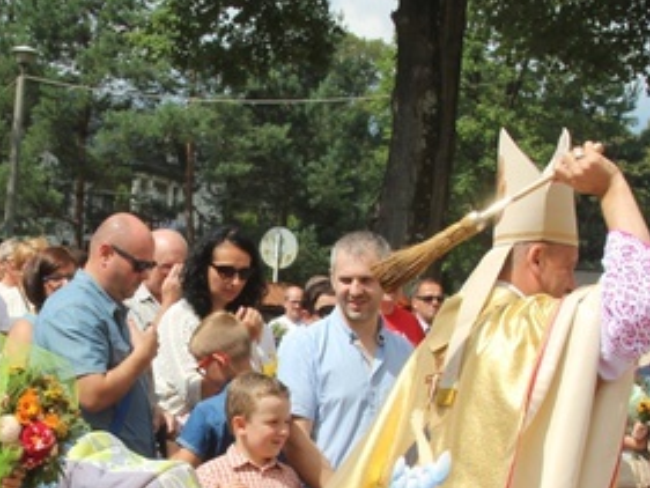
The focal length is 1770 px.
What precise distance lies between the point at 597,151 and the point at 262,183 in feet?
200

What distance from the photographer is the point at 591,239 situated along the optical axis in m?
67.0

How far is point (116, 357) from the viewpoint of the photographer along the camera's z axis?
6504mm

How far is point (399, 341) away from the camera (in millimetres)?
7952

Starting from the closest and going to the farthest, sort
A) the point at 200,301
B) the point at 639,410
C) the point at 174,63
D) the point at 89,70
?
1. the point at 200,301
2. the point at 639,410
3. the point at 174,63
4. the point at 89,70

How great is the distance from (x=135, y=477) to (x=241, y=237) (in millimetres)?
2180

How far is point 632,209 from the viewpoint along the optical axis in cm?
523

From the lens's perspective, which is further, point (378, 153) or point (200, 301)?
point (378, 153)

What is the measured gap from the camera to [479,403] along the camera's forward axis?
5247 millimetres

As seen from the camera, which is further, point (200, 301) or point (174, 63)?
point (174, 63)

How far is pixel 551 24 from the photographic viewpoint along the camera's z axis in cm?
2615

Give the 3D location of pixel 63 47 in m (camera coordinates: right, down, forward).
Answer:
(-9.07, -6.85, 61.49)

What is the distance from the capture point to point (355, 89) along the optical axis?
2873 inches

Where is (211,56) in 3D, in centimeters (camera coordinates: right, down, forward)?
(-165, -271, 2584)

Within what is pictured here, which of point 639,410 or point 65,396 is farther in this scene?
point 639,410

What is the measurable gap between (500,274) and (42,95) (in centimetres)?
5595

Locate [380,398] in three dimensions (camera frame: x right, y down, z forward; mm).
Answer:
(236, 663, 7629)

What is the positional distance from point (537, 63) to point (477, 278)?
25.1m

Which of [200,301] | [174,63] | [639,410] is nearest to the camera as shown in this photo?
[200,301]

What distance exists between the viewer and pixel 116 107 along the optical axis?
62.2 metres

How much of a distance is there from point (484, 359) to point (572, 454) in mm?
412

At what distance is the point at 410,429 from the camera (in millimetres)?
5385

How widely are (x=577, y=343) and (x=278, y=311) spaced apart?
15776mm
